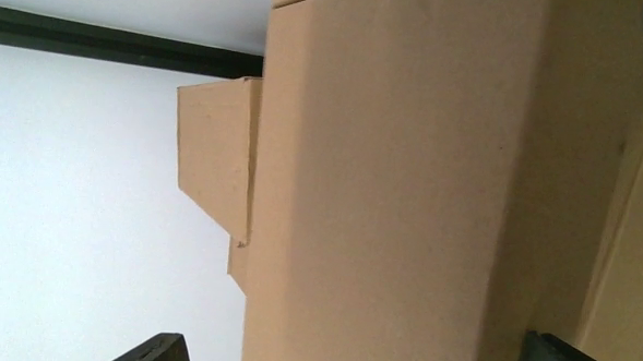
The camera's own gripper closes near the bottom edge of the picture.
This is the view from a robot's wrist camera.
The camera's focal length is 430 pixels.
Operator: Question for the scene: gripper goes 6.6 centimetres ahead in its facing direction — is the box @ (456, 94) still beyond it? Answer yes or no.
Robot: no
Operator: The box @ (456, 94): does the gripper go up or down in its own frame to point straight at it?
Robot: up
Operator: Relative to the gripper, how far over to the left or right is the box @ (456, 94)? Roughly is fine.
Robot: right by 2 centimetres
